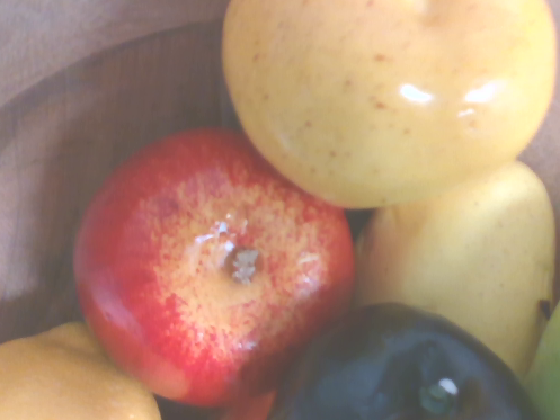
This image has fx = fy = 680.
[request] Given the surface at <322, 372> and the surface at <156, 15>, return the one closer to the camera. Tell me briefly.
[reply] The surface at <322, 372>, I think.
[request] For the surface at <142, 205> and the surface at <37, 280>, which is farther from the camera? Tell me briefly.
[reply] It would be the surface at <37, 280>.
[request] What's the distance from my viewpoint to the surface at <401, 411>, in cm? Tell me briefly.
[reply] Roughly 14.7 cm.
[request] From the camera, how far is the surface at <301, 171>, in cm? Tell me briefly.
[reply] It's 16.3 cm away.
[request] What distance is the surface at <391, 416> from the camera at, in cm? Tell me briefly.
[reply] I'd say 14.7 cm.
